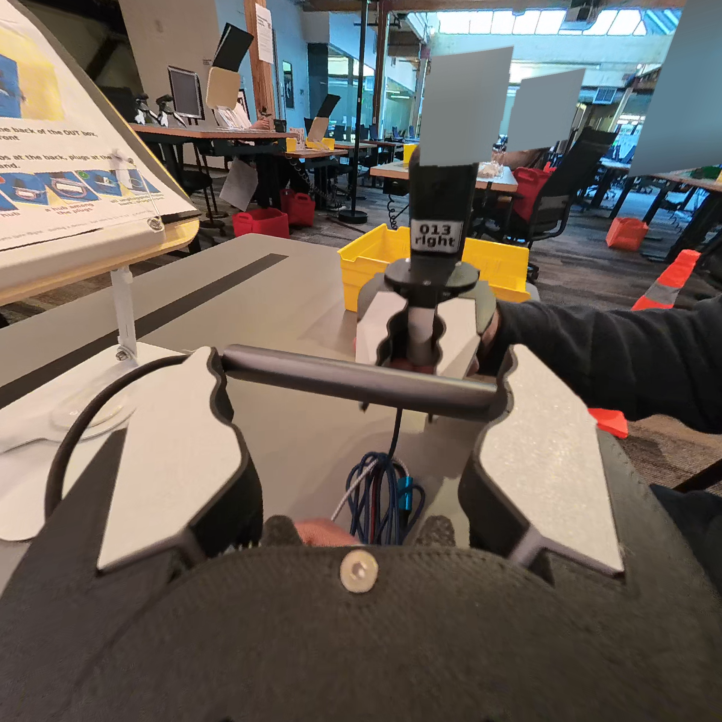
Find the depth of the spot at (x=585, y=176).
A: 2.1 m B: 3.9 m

A

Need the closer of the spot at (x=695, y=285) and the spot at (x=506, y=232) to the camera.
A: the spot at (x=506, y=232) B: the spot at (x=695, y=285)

A

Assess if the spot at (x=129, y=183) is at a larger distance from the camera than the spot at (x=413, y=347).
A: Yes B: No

A

